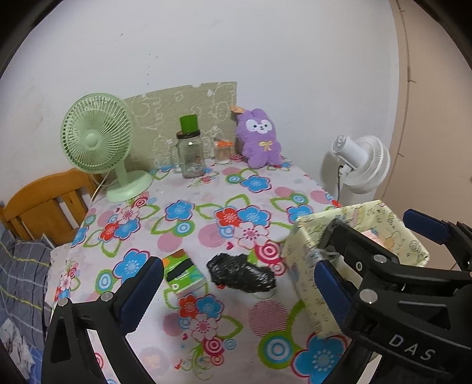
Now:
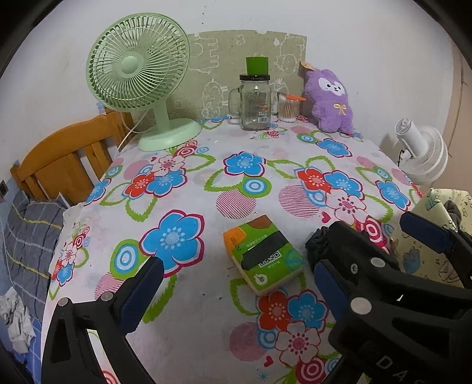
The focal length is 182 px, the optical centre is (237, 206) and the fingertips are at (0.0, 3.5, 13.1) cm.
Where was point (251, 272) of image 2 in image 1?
[170, 283]
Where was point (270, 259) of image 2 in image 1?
[181, 275]
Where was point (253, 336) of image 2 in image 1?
[176, 321]
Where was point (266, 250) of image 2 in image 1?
[179, 270]
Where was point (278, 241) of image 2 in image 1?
[187, 264]
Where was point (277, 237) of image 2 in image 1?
[187, 262]
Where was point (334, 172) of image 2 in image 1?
[248, 207]
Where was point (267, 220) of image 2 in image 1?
[183, 252]
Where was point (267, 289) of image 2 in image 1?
[179, 292]
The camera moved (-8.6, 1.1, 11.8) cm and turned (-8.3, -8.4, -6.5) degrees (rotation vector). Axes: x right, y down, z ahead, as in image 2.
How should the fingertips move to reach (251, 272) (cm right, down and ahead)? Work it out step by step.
Same point in image 1: (170, 283)
Lens distortion: too large to triangulate
Estimated depth ≈ 15.1 cm
Right of the camera ≈ 1.2 cm
Down from the camera ≈ 5.7 cm
From the fingertips = (right, down, depth) - fingertips = (1.2, 5.7, 15.1) - (0.0, 3.5, 13.1) = (1.2, 2.2, 2.0) cm
Between the fingers? no
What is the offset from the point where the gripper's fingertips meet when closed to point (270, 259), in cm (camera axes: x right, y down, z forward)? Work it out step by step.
Same point in image 1: (181, 275)
Lens distortion: too large to triangulate
Estimated depth ≈ 16.0 cm
Right of the camera ≈ 3.0 cm
Down from the camera ≈ 4.8 cm
From the fingertips = (right, down, depth) - fingertips = (3.0, 4.8, 16.0) - (0.0, 3.5, 13.1) = (3.0, 1.3, 2.9) cm
Between the fingers? no
